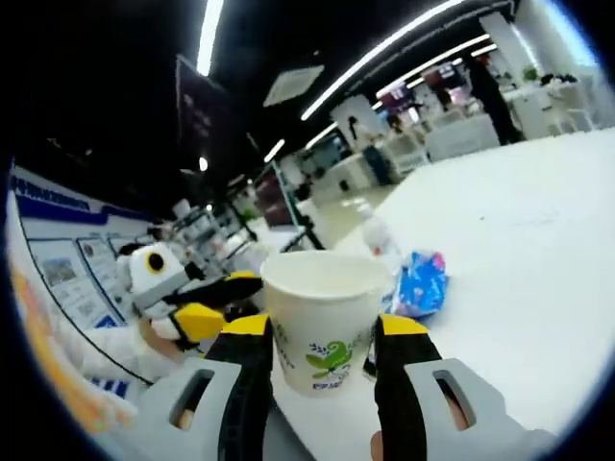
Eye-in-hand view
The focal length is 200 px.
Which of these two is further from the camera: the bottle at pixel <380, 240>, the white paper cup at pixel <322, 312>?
The bottle.
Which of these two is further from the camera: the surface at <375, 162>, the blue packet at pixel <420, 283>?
The surface at <375, 162>.
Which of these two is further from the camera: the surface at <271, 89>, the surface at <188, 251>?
The surface at <271, 89>.
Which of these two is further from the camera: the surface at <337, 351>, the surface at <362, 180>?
The surface at <362, 180>.
